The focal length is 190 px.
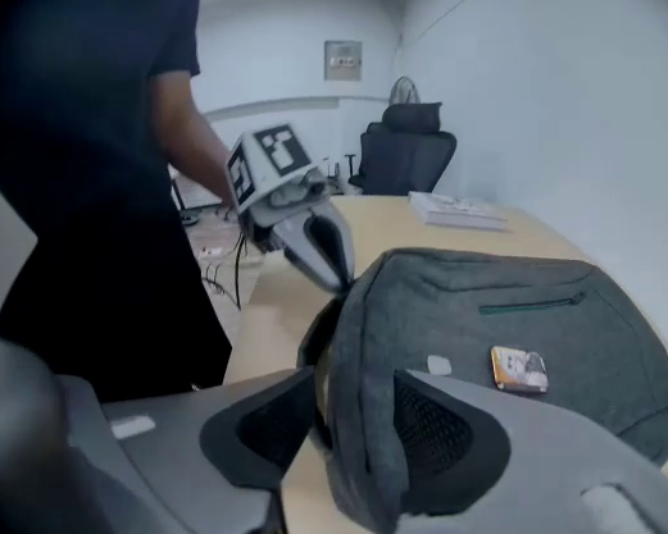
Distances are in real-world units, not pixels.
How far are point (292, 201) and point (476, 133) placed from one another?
130.2 centimetres

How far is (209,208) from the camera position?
111.01 inches

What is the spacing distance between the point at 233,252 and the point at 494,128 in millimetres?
2160

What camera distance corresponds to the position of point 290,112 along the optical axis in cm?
207.5

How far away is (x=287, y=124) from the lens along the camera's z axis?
17.8 cm

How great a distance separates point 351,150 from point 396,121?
1.730 meters

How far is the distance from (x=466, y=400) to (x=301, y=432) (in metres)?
0.079

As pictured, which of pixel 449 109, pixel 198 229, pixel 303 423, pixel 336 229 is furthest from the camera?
pixel 198 229

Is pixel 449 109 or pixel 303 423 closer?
pixel 303 423

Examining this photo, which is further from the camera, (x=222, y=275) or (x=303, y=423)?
(x=222, y=275)

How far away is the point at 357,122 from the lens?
2.150m

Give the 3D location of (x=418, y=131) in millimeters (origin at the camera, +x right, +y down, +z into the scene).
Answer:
(391, -662, 773)

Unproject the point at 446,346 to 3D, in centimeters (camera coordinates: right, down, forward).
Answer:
(10.5, 7.5, 15.5)

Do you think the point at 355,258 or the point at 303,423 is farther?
the point at 355,258

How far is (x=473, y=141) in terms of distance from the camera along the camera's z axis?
2.879ft

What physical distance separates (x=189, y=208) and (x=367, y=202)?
334.9 cm

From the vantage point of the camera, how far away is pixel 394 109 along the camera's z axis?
815 millimetres

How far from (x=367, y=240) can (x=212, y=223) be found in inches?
104.57

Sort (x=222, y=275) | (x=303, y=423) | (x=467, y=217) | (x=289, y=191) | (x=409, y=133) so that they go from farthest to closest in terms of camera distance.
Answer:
(x=222, y=275) > (x=409, y=133) > (x=467, y=217) > (x=289, y=191) > (x=303, y=423)

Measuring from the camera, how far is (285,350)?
0.203 metres

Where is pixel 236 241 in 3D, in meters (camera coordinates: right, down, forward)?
(-1.019, -0.271, 1.930)

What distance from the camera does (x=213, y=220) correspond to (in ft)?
7.982

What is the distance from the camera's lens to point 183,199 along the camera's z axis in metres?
2.641
